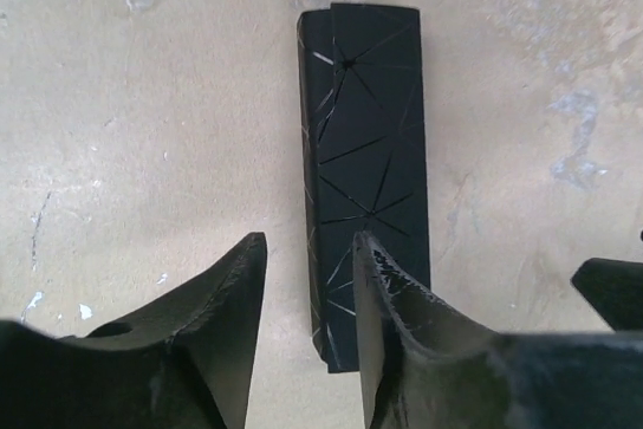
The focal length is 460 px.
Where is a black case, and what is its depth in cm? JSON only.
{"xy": [361, 77], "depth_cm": 19.7}
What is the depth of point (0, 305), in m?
0.205
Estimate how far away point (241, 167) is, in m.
0.224
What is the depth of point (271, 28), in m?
0.224
